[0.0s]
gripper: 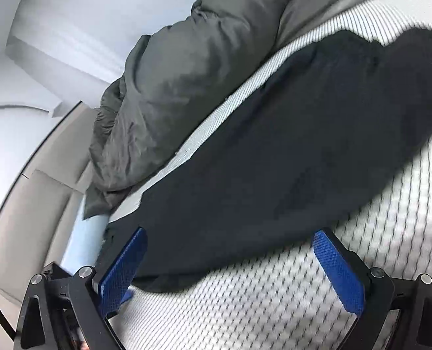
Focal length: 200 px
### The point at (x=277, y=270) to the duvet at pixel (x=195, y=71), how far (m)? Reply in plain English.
roughly 0.446 metres

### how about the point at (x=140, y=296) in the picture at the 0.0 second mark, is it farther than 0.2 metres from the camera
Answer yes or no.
yes

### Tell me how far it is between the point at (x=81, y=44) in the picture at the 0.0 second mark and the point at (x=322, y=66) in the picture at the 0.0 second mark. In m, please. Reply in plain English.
It comes to 2.255 metres.

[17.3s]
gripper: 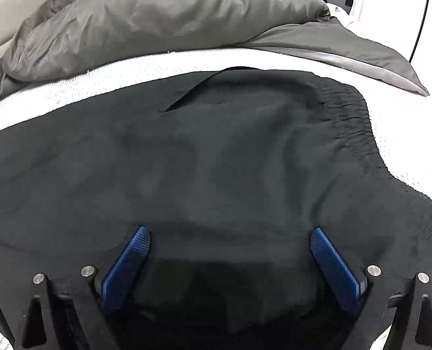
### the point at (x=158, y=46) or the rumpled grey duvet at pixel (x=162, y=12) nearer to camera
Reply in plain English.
Going with the rumpled grey duvet at pixel (x=162, y=12).

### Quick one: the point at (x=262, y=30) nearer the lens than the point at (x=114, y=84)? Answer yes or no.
no

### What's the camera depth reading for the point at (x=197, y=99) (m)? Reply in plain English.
The point at (x=197, y=99) sits about 0.171 metres away.

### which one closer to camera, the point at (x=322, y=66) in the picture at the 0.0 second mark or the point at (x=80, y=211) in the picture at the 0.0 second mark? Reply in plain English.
The closer one is the point at (x=322, y=66) in the picture at the 0.0 second mark.

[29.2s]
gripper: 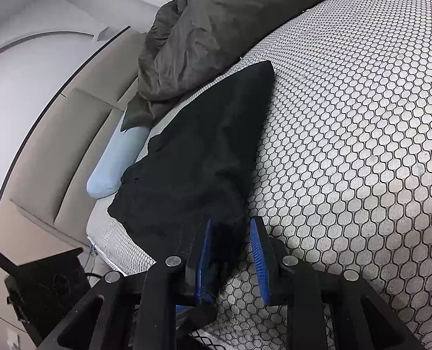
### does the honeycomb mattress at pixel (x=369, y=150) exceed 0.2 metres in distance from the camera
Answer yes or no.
no

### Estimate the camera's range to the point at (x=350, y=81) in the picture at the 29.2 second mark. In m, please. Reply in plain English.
It's about 0.147 metres away.

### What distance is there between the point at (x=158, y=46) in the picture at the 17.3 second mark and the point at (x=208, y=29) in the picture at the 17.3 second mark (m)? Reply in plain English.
About 0.125 metres apart.

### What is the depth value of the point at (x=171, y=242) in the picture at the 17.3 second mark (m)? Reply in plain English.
Its depth is about 0.112 metres.

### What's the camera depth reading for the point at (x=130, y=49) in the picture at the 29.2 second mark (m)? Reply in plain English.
1.548 metres, roughly.

